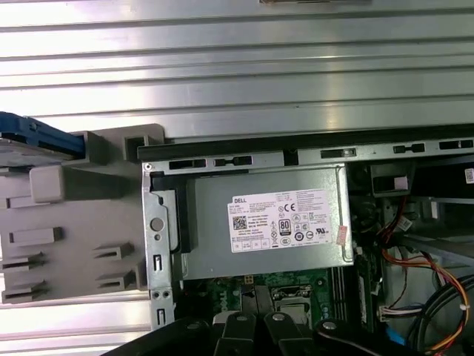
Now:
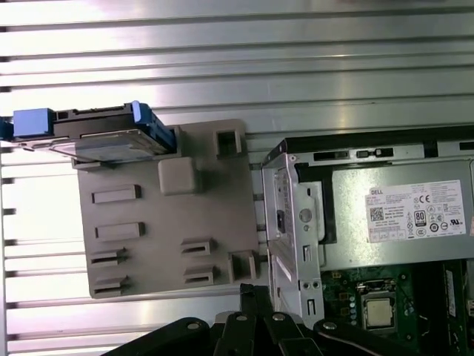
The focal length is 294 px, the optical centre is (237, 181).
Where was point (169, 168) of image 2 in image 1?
[39, 177]
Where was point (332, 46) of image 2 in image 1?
[253, 50]
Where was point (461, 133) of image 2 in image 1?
[322, 140]
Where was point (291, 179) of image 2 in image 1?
[144, 188]
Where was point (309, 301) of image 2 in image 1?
[160, 311]
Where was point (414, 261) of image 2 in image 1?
[278, 270]
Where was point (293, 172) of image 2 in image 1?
[147, 181]
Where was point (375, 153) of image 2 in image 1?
[232, 161]
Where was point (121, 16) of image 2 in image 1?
[41, 21]
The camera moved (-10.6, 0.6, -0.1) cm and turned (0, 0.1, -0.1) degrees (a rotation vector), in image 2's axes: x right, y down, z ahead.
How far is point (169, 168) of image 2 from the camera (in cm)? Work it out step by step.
Match in image 1: (39, 177)
Lens distortion: small
With the camera's turn undone = (39, 177) rotated by (0, -0.1, 0.1) degrees = (38, 177)
Parallax in x = 38 - 169 = -131 px
Pixels from centre = 38 - 237 = -199 px
Depth = (focal length * move right - pixels from centre * move ahead) / parallax = (294 * (-10.6) - (-199) * (-0.1)) / (-131) = (-3116.4 - 19.9) / (-131) = -3136.3 / (-131) = 23.9 cm
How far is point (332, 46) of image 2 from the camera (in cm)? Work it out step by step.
Match in image 1: (253, 50)
Lens distortion: small
With the camera's turn undone = (253, 50) rotated by (0, -0.1, 0.1) degrees = (253, 50)
Parallax in x = 253 - 332 = -79 px
Pixels from centre = 253 - 237 = 16 px
Depth = (focal length * move right - pixels from centre * move ahead) / parallax = (294 * (-10.6) - 16 * (-0.1)) / (-79) = (-3116.4 - (-1.6)) / (-79) = -3114.8 / (-79) = 39.4 cm
